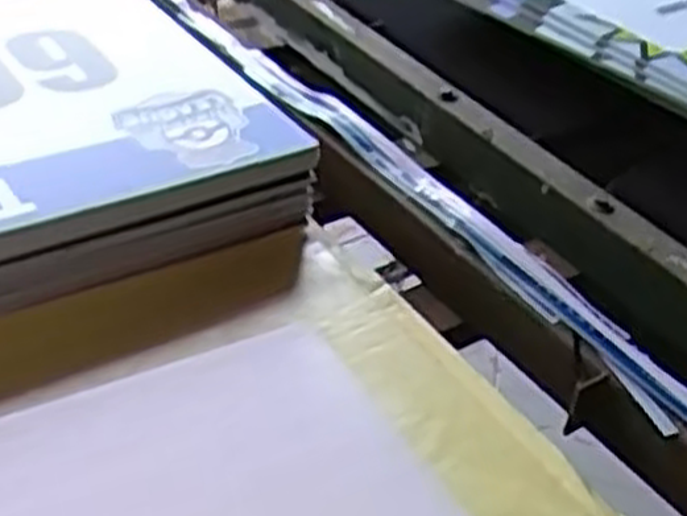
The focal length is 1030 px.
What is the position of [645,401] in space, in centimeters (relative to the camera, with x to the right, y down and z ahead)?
(20.7, 9.8, 69.7)

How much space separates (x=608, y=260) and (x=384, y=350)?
0.23m

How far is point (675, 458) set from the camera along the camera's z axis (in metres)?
0.67

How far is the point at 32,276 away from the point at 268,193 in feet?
0.62

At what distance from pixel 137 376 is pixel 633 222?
43.3 centimetres

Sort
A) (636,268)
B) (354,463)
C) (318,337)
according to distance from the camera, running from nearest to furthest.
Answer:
(354,463) → (318,337) → (636,268)

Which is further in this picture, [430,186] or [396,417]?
[430,186]

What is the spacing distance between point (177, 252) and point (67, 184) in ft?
0.34

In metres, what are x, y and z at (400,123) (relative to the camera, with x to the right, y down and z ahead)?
(0.059, -0.138, 1.045)

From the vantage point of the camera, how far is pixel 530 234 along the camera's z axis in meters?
0.93

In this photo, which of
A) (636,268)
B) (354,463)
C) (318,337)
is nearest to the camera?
(354,463)

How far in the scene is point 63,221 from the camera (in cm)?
72.8

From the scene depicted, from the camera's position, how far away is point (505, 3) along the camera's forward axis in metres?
1.18

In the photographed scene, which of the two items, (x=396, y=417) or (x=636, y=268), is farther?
(x=636, y=268)

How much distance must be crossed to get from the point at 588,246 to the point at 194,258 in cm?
33.8

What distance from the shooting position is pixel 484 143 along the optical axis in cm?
96.8

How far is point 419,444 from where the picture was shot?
0.70 m

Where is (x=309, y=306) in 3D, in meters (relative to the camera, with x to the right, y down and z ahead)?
(-0.026, 0.037, 0.797)

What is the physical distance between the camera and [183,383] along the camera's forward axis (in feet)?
2.25

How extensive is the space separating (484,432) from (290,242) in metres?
0.26

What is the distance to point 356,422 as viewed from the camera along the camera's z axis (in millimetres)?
680

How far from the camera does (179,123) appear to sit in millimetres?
836
